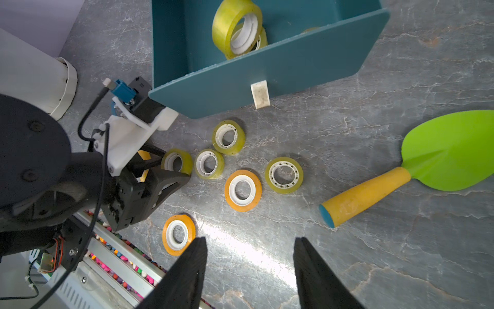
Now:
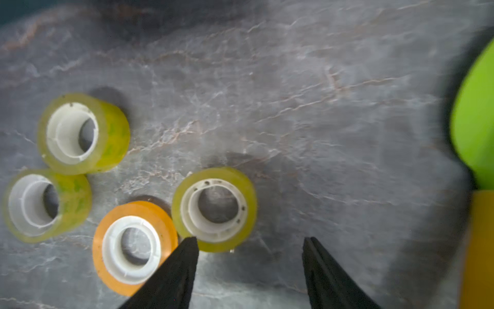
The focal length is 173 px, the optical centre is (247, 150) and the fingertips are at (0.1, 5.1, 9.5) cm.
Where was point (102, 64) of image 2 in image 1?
[236, 108]
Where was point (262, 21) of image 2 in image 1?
[313, 94]
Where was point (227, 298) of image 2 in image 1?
[283, 223]
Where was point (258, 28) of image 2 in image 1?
[311, 97]
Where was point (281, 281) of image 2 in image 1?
[312, 219]
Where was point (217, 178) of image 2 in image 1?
[285, 161]
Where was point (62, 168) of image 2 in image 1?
[220, 150]
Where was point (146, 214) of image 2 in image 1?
[250, 175]
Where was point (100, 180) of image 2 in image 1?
[229, 158]
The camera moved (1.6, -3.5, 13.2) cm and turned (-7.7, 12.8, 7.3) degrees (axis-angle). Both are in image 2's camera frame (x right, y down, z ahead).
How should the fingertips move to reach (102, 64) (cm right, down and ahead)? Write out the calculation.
In image 1: (236, 108)
Lens distortion: small
Corrected for the turn = (236, 108) rotated by (7.7, -12.8, -7.3) degrees = (187, 84)
Parallax in x = 187 - 102 = 85 px
Pixels from centre = 187 - 247 = -60 px
Depth = (focal length * move right - pixels from centre * move ahead) / parallax = (173 * 1.6 - (-60) * 13.2) / 85 = (276.8 - (-792)) / 85 = 1068.8 / 85 = 12.6 cm
Right of the camera: about -10.6 cm
Down from the camera: about -5.8 cm
From the fingertips = (right, down, depth) - fingertips = (-10.6, -5.8, 12.6) - (0.1, 5.1, 9.5) = (-10.7, -10.9, 3.1) cm
Between the fingers? no
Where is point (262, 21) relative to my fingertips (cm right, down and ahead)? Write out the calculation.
In image 1: (313, 94)
Lens distortion: small
Corrected for the turn = (313, 94) rotated by (7.7, -12.8, -7.3) degrees = (265, 65)
Parallax in y = 65 - 21 = 44 px
Pixels from centre = 65 - 150 = -85 px
Depth = (focal length * move down - pixels from centre * move ahead) / parallax = (173 * (-3.5) - (-85) * 13.2) / 44 = (-605.5 - (-1122)) / 44 = 516.5 / 44 = 11.7 cm
Right of the camera: about 1.0 cm
Down from the camera: about -8.1 cm
From the fingertips = (right, down, depth) - fingertips = (1.0, -8.1, 11.7) - (0.1, 5.1, 9.5) = (0.9, -13.2, 2.2) cm
Between the fingers? no
